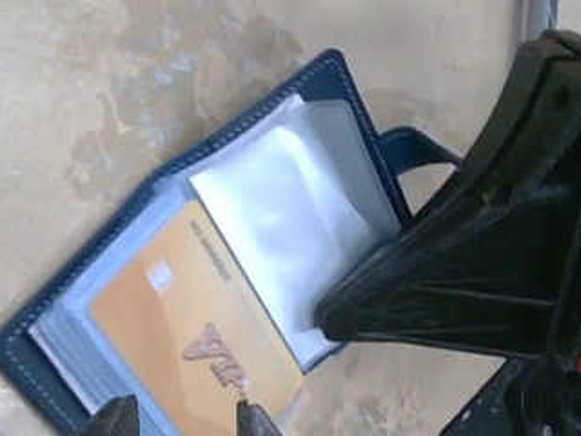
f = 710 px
### Which way is the gold credit card at column 182, row 317 from the fingertips, left or right, and how far?
Left 0.5 centimetres

### In the direction the fingers point, how far is the gold credit card at column 182, row 317 ahead of the jaws?
a. 58.9 centimetres
b. 28.6 centimetres
c. 6.7 centimetres
d. 13.9 centimetres
c

### How far is the blue card holder at column 403, row 149 beyond where the jaws currently end, along the gripper axis?
a. 18.7 centimetres
b. 59.7 centimetres
c. 33.4 centimetres
d. 10.4 centimetres
a

### Relative to my gripper, is the blue card holder at column 403, row 149 on the left or the right?
a. right
b. left
a

